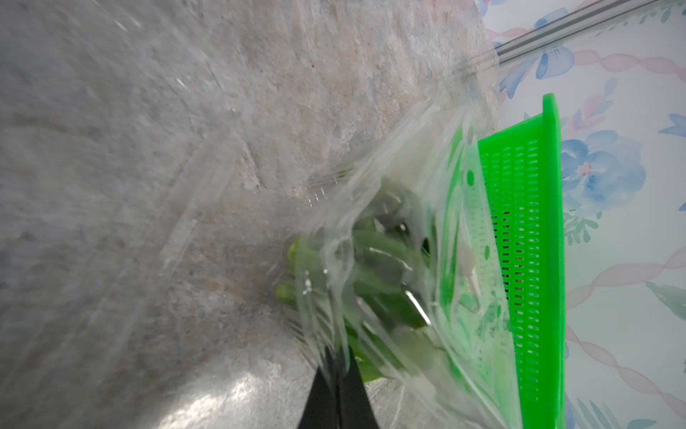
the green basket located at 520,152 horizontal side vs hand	right
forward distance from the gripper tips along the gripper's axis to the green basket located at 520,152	20.4 cm
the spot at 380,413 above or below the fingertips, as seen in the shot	below
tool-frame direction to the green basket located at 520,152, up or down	up
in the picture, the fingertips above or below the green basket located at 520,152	below
